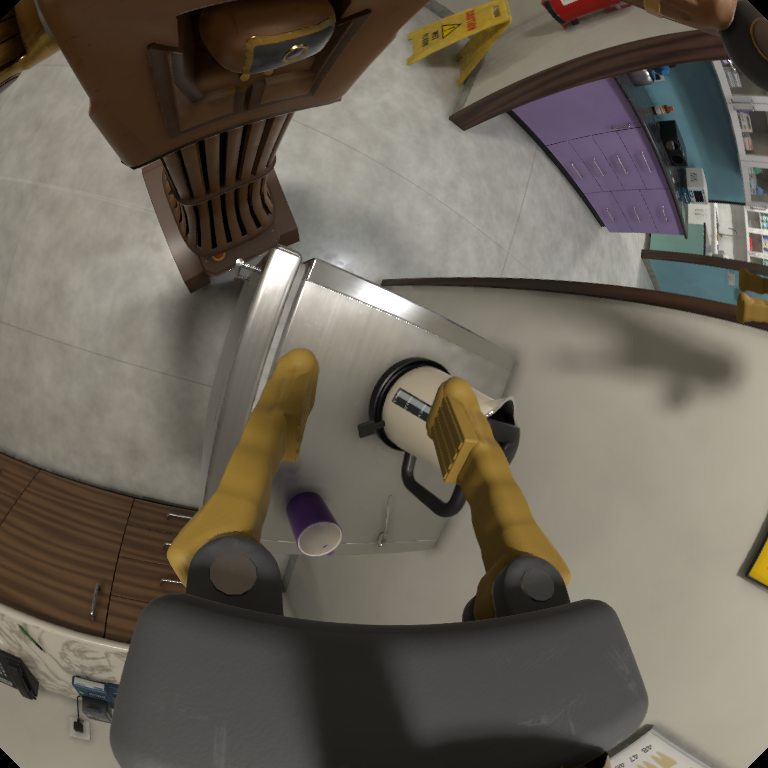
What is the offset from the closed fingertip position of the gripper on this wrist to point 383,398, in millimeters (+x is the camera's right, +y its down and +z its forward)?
(3, 20, 404)

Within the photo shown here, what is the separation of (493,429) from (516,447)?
75 mm

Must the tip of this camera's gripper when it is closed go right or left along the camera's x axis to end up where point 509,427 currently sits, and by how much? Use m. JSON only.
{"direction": "right", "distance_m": 0.179}

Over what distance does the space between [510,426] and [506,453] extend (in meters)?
0.045

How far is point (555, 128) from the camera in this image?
1.330 metres

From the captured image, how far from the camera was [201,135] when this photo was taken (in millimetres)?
273

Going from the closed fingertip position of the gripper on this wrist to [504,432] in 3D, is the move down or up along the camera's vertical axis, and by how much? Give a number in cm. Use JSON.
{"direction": "down", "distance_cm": 6.2}

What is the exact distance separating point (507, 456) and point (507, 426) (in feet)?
0.141

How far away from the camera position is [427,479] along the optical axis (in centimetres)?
68.0

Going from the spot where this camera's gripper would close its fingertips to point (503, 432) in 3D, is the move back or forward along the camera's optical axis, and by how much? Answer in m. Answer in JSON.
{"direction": "forward", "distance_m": 0.275}

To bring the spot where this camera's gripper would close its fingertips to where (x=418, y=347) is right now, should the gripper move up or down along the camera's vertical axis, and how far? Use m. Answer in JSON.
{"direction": "up", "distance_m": 0.071}

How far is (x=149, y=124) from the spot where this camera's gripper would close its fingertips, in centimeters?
36.5

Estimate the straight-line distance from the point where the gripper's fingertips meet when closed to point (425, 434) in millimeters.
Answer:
326

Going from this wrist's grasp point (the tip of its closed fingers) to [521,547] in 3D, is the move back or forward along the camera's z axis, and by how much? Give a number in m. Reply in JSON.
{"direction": "back", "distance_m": 0.067}

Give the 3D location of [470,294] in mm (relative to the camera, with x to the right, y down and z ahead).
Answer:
(259, -268, 907)

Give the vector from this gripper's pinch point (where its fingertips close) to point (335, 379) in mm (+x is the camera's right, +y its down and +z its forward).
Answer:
(-76, -12, 383)

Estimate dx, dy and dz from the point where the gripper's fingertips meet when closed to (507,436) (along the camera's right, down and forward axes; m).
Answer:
(0.175, 0.068, 0.281)

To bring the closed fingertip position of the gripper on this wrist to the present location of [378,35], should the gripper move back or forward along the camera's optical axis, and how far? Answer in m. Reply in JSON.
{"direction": "forward", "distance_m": 0.052}

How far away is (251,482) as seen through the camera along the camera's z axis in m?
0.069

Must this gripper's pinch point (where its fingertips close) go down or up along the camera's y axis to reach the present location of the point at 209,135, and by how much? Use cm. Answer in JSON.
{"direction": "up", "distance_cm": 33.0}
